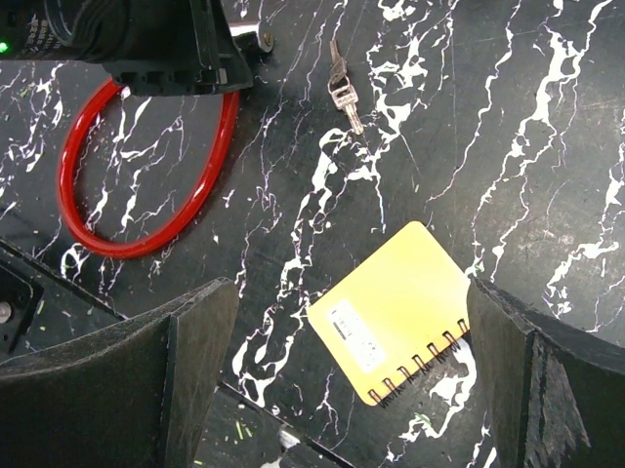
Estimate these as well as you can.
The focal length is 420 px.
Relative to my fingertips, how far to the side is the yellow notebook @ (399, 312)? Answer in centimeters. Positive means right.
3
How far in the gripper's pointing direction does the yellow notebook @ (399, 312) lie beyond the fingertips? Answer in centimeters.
6
